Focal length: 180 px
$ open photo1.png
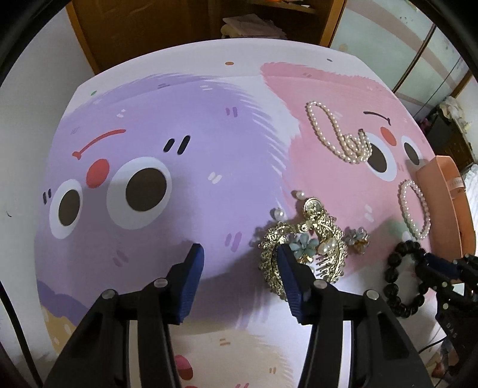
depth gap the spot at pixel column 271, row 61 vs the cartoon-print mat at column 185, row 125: 5.4 cm
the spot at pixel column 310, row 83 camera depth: 20.3 cm
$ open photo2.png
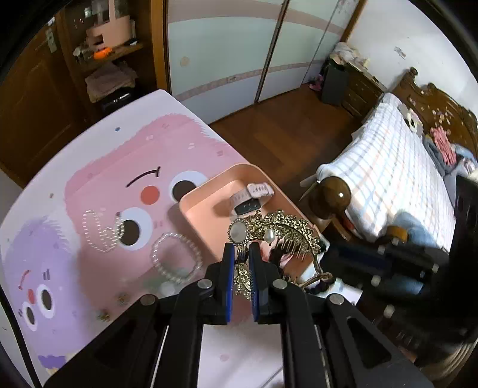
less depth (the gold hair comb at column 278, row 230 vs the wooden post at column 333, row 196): the gold hair comb
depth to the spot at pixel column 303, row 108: 153.0 cm
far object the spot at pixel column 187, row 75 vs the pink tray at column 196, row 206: the spot at pixel column 187, row 75
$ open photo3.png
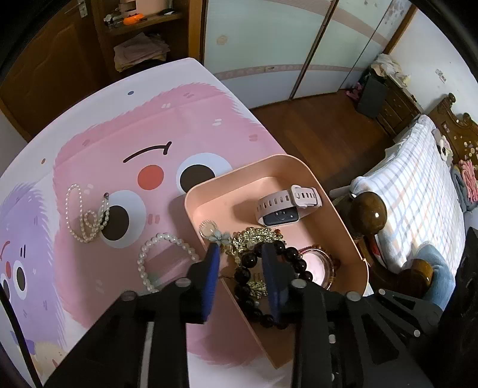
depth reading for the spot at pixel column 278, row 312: 6.6 cm
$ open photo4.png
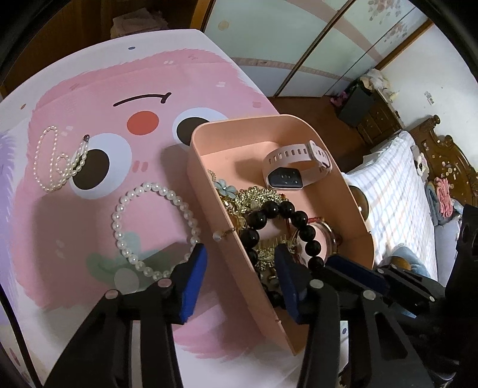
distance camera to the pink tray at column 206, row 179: 11.3 cm
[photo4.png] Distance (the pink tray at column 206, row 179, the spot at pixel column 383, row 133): 219.3 cm
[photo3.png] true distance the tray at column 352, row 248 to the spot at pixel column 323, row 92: 177.8 cm
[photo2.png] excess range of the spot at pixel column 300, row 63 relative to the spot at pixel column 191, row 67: 56.7 cm
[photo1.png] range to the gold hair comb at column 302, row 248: 12.7 cm
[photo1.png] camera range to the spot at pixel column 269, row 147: 16.0 cm
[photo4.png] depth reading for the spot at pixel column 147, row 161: 14.6 cm
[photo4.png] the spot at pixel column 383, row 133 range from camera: 142.2 cm
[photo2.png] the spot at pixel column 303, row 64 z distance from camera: 131.5 cm
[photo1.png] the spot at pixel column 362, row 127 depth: 18.2 cm
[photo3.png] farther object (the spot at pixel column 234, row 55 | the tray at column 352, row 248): the spot at pixel column 234, row 55
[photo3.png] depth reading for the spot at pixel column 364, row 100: 132.5 cm
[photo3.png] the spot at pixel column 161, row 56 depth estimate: 67.7 cm
